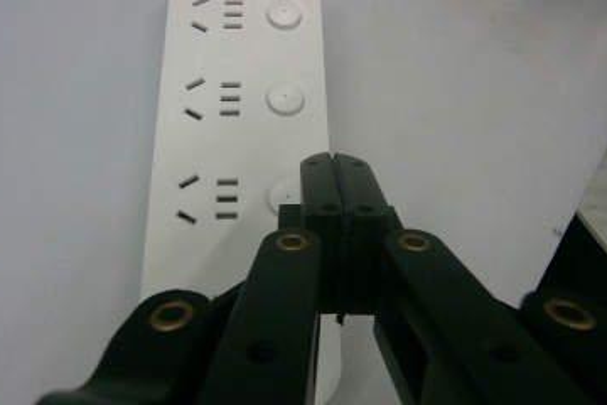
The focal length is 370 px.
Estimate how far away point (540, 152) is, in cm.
18.4
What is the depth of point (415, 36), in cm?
20.0
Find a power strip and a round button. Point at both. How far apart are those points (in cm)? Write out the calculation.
Power strip: at (240, 127), depth ≈ 14.5 cm
Round button: at (285, 97), depth ≈ 14.8 cm
Difference across the image ≈ 2.2 cm
Depth difference = 14.8 - 14.5 = 0.3 cm
Total distance = √(difference across the image² + depth difference²) = √(2.2² + 0.3²) = 2.2 cm
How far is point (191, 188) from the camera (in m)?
0.14
